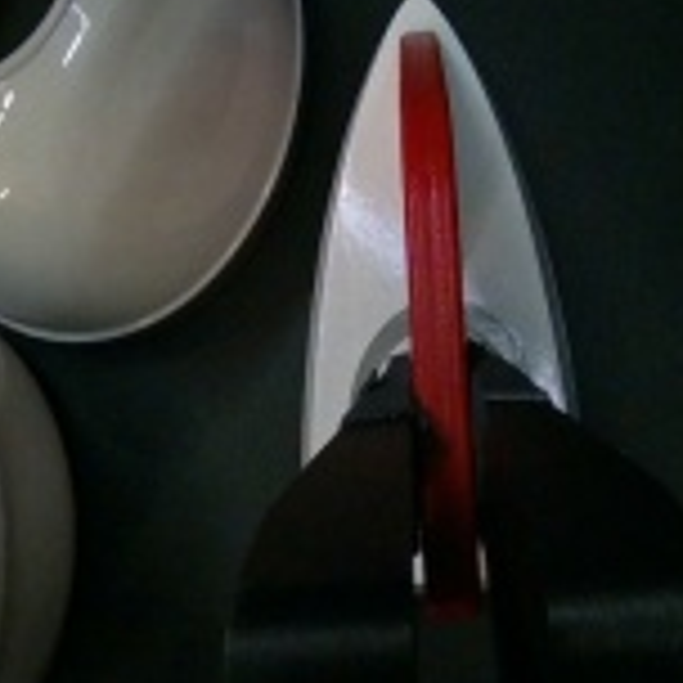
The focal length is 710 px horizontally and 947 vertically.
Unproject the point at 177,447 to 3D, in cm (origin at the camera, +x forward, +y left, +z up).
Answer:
(20.3, 4.5, -2.2)

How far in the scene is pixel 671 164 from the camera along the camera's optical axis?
0.610 feet

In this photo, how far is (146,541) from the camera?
20.3cm

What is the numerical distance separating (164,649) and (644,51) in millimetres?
183

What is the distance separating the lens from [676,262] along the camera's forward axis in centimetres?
18.4

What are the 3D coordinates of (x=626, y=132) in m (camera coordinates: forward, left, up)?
(0.189, -0.080, 0.044)

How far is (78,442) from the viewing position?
20.7 cm

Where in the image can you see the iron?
[429, 262]

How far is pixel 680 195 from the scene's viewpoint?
0.185m

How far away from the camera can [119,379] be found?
0.207 meters

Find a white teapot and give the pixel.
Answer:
(65, 11)

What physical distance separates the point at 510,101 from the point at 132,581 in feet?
0.478

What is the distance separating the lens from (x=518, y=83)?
195 mm

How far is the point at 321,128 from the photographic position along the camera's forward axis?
203 mm

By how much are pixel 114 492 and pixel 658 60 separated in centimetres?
17.8

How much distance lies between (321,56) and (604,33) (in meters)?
0.081
